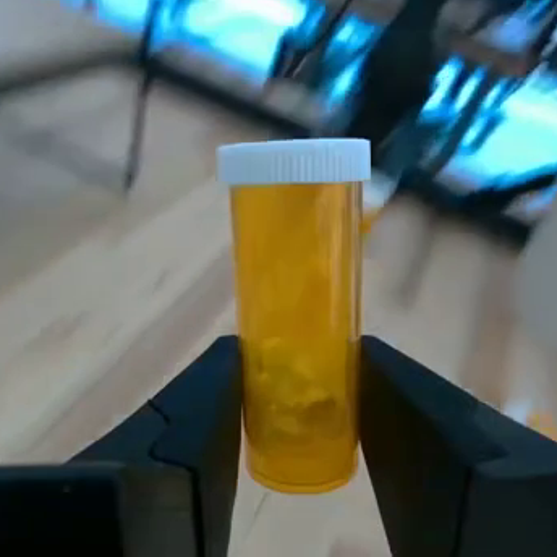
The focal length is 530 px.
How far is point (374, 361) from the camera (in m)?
0.092
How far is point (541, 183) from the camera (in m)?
0.568
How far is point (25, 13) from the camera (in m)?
0.366
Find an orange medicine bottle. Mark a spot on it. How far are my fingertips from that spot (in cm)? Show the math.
Where the fingertips would meet: pixel (295, 362), depth ≈ 11.0 cm
Orange medicine bottle: pixel (293, 178), depth ≈ 8.9 cm
Ahead = object depth - fingertip depth = 8.9 - 11.0 = -2.1 cm
Right of the fingertips ≈ -0.2 cm
Down from the fingertips ≈ -3.5 cm
Total distance = √(ahead² + right² + down²) = √((-2.1)² + (-0.2)² + (-3.5)²) = 4.1 cm
